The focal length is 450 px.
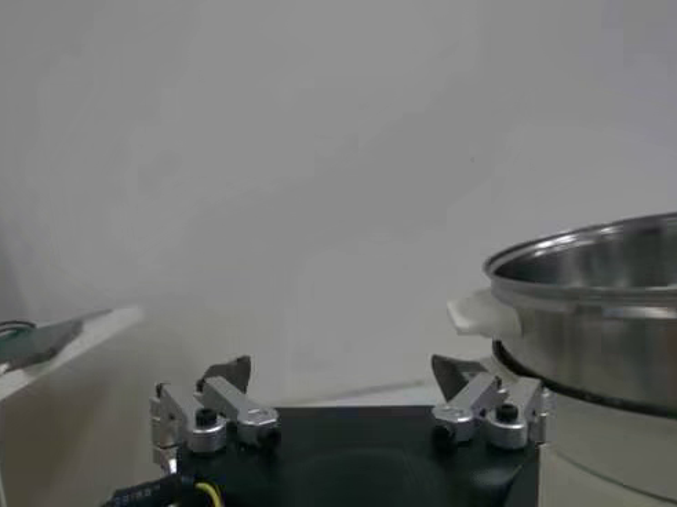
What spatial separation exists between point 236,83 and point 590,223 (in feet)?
1.84

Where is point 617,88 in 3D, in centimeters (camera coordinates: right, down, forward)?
(38.3, -22.6, 63.7)

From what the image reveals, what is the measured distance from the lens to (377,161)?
677 mm

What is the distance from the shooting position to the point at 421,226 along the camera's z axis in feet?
2.24

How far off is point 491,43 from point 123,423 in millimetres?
840

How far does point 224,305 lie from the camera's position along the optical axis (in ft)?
2.37

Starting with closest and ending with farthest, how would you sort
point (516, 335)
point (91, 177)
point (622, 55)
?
point (516, 335) < point (622, 55) < point (91, 177)

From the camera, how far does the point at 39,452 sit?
0.78 m

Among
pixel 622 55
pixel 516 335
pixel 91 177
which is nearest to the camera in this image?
pixel 516 335

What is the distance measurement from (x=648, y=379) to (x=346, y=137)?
20.15 inches

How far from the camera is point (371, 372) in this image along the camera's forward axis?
71.8 centimetres

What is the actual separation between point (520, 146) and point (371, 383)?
0.42 metres

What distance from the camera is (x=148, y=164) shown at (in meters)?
0.71

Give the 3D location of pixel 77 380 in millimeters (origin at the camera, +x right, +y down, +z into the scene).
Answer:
(-453, 221, 760)

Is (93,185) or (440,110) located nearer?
(440,110)

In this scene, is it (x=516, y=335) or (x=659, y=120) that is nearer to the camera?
(x=516, y=335)

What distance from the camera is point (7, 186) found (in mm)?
730

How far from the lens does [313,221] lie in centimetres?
69.6

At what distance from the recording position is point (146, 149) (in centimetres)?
70.3

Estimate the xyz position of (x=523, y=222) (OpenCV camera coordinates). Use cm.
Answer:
(26.8, -4.5, 67.1)

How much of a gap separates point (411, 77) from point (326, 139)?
15.0 centimetres

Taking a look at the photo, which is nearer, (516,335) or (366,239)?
(516,335)

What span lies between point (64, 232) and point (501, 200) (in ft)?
2.29
